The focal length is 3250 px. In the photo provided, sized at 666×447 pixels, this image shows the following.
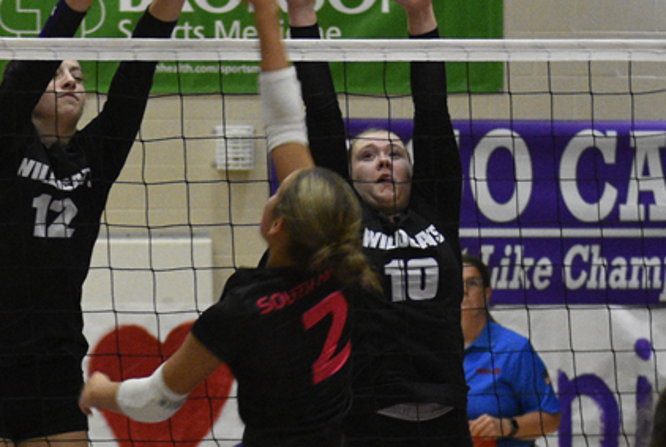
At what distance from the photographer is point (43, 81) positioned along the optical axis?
8761mm

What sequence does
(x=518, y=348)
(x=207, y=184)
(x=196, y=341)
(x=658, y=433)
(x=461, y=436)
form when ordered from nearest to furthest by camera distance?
(x=658, y=433) → (x=196, y=341) → (x=461, y=436) → (x=518, y=348) → (x=207, y=184)

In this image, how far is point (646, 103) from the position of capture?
1721 centimetres

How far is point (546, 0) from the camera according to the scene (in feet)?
56.9

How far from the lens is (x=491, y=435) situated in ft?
35.6

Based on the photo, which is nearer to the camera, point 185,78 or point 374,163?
point 374,163

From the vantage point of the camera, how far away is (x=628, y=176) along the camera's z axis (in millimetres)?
17173

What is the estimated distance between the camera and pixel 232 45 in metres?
8.70

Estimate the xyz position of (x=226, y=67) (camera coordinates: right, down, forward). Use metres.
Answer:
(-0.55, -0.80, 16.67)

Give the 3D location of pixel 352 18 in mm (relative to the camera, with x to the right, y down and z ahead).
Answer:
(102, -1065, 16924)

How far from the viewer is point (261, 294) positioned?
6965mm

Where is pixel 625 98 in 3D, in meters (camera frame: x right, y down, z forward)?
(1.55, -0.66, 17.28)

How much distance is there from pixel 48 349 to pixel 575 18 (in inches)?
355

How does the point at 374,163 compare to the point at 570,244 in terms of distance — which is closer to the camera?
the point at 374,163

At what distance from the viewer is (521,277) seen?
17071 millimetres

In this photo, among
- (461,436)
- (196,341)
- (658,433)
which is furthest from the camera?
(461,436)

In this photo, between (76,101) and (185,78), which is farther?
(185,78)

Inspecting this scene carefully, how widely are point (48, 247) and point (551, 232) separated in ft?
28.3

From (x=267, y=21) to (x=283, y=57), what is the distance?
0.43ft

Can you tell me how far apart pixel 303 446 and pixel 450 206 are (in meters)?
1.95

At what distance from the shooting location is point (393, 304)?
848cm

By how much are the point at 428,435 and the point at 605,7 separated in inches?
358

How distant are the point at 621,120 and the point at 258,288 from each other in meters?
10.3
